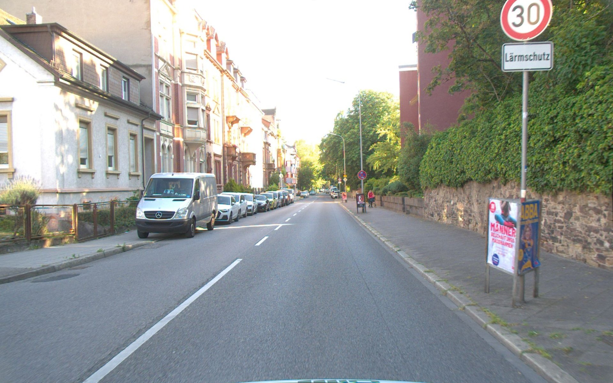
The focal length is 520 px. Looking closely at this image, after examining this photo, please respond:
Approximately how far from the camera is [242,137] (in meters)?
63.7

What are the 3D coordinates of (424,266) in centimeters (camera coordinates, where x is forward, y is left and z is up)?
(1025, -224, -147)

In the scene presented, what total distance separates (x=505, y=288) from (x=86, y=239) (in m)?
14.4

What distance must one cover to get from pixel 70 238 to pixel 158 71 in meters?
18.3

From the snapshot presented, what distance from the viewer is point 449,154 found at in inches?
698

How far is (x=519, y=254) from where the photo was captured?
10694 mm

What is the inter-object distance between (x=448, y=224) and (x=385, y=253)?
6977 millimetres

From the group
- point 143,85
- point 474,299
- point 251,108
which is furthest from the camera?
point 251,108

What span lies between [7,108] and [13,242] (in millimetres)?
8017

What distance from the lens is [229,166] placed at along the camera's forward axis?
179 feet

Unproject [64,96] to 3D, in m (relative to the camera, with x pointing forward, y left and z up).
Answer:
(20.62, 9.90, 3.50)

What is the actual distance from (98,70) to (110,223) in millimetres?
8143

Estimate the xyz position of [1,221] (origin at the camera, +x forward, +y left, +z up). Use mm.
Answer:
(16714, 10050, -1011)

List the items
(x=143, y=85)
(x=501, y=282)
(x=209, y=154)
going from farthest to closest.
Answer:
1. (x=209, y=154)
2. (x=143, y=85)
3. (x=501, y=282)

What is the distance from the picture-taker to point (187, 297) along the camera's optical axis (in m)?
7.56

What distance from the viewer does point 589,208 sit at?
30.1ft

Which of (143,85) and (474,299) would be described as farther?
(143,85)

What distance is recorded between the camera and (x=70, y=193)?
20.7 m

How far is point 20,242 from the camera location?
13600 millimetres

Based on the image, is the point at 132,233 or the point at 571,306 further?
the point at 132,233

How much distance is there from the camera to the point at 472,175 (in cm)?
1574

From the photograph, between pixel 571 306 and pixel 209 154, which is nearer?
pixel 571 306

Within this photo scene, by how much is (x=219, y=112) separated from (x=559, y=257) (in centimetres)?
4344
